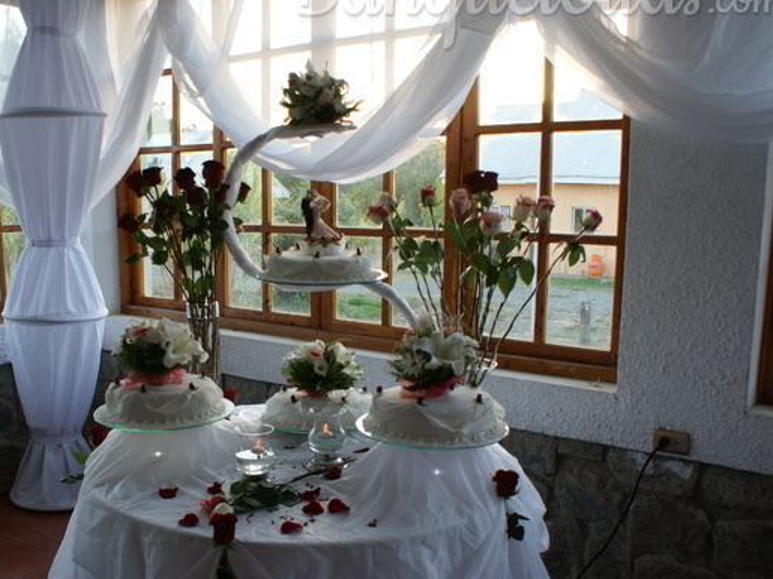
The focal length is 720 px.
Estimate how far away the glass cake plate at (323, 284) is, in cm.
187.5
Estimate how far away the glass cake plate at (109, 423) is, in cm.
181.8
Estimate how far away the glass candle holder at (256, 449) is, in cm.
181.3
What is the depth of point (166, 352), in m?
1.890
